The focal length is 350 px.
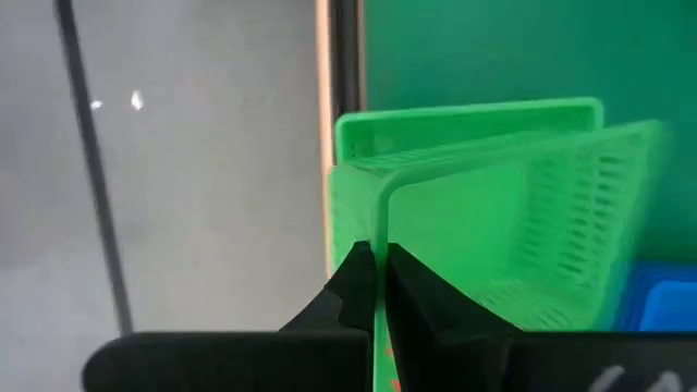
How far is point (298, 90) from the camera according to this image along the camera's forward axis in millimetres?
331

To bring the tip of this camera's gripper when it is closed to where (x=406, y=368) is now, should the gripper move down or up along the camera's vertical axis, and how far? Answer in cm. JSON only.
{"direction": "down", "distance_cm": 2.0}

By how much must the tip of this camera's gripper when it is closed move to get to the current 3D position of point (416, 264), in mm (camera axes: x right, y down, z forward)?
(6, -3, -22)

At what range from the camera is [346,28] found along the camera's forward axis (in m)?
0.255

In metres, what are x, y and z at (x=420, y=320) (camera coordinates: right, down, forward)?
(0.013, 0.023, 0.068)

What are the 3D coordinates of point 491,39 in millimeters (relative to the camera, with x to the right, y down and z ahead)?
(100, -114, 250)

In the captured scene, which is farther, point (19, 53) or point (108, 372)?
point (19, 53)

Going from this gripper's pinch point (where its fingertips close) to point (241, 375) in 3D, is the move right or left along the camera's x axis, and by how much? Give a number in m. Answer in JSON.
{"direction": "left", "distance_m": 0.021}

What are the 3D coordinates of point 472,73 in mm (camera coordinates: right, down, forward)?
(88, -92, 257)

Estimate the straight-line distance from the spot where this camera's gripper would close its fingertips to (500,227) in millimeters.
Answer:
121

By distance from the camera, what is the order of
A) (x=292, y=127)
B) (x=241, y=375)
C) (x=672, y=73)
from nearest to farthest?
1. (x=241, y=375)
2. (x=672, y=73)
3. (x=292, y=127)

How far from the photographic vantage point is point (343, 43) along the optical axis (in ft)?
0.846

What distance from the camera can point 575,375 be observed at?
1.40 inches

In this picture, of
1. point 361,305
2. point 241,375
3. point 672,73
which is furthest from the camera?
point 672,73

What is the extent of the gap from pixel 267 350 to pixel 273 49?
336 millimetres

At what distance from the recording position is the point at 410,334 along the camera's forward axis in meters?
0.077

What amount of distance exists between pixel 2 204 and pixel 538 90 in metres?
0.604

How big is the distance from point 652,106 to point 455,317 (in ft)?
0.897

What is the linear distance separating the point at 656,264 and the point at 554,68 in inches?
6.19

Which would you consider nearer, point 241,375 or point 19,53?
point 241,375

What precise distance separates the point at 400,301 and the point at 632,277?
0.252 m

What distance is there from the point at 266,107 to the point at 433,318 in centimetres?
31.7

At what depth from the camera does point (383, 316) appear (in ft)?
0.314

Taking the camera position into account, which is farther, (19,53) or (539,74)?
(19,53)

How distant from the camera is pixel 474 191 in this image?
0.623ft

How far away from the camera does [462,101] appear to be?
0.263 m

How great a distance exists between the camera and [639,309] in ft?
0.764
